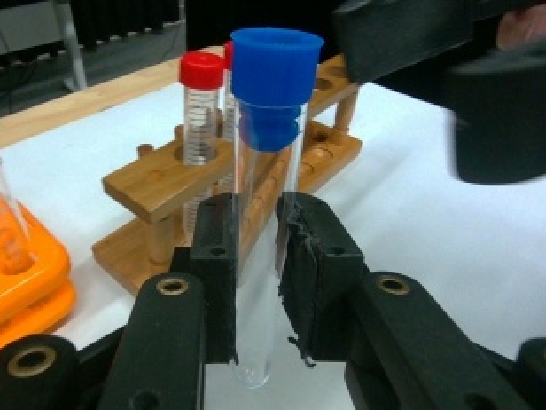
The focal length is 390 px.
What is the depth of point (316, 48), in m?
0.057
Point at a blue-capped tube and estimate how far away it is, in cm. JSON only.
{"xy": [273, 68], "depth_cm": 5.5}
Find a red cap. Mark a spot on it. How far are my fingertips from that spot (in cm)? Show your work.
Where the fingertips would meet: at (256, 239), depth ~ 11.4 cm
Red cap: at (201, 68), depth ~ 16.8 cm
Forward = object depth - fingertip depth = 16.8 - 11.4 = 5.4 cm
Right of the fingertips ~ -1.9 cm
Down from the fingertips ~ -7.1 cm
Straight-line distance = sqrt(forward**2 + right**2 + down**2) = sqrt(5.4**2 + (-1.9)**2 + (-7.1)**2) = 9.1 cm
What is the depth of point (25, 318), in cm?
19.5
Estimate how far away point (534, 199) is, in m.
0.315
